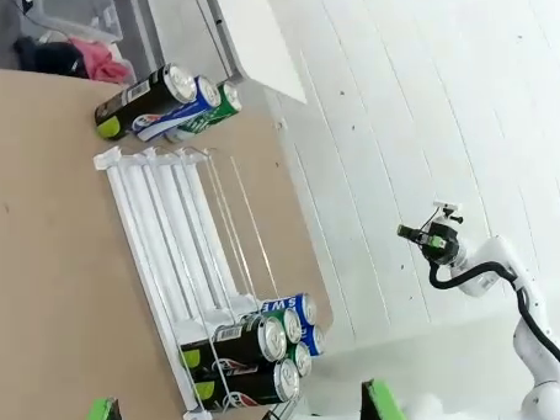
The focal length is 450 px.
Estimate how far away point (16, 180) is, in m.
0.425
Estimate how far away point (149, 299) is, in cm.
57.0
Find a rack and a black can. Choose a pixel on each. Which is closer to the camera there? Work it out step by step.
Rack: pixel (195, 298), depth ≈ 65.0 cm
Black can: pixel (273, 384), depth ≈ 52.6 cm
Depths: 52.6 < 65.0
Answer: black can
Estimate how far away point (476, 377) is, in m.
2.011
